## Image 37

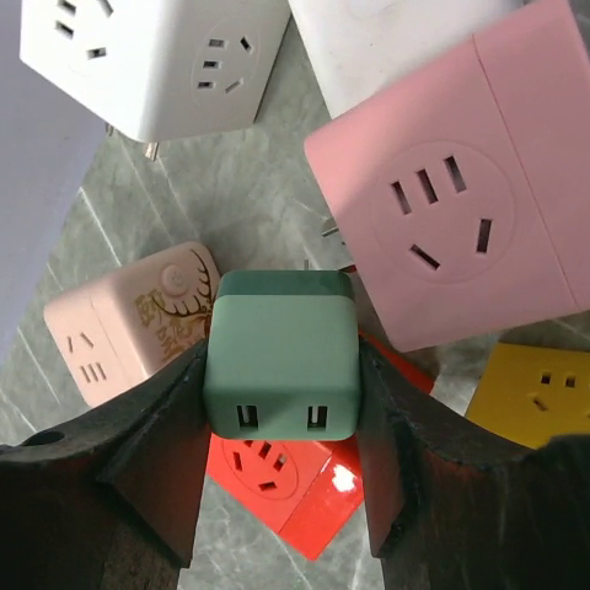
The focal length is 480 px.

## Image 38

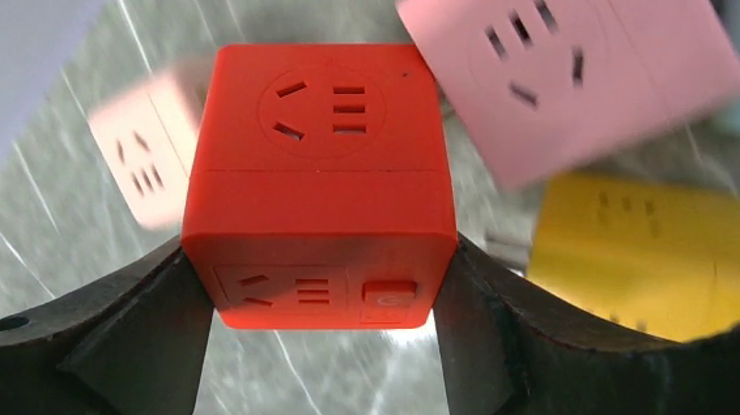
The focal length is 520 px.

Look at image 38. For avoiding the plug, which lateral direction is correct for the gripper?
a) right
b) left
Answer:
b)
